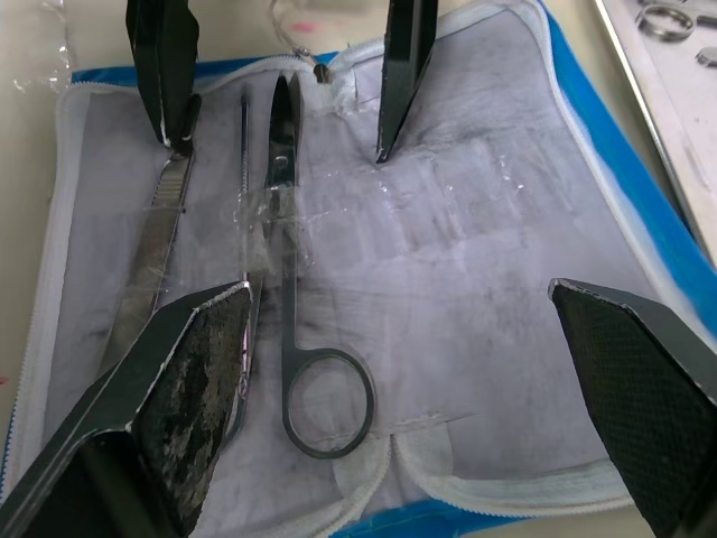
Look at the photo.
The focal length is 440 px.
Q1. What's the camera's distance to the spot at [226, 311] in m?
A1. 0.085 meters

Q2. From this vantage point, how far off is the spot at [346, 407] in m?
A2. 0.108 meters

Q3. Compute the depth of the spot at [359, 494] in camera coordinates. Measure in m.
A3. 0.099 meters

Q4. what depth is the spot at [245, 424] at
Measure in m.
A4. 0.105 meters

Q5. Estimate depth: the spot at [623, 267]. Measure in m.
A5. 0.130 meters

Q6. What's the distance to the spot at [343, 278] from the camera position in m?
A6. 0.124 meters

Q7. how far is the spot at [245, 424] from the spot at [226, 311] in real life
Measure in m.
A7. 0.035 meters

